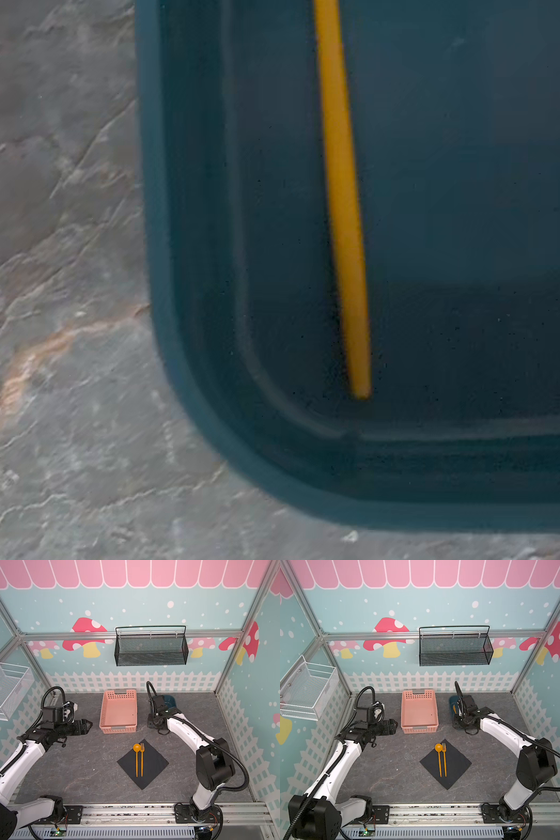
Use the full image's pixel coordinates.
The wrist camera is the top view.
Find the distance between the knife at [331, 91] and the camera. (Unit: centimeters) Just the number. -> 23
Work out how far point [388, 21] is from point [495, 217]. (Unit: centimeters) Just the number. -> 6
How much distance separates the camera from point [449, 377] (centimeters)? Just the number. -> 22
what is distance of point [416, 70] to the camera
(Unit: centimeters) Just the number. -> 23
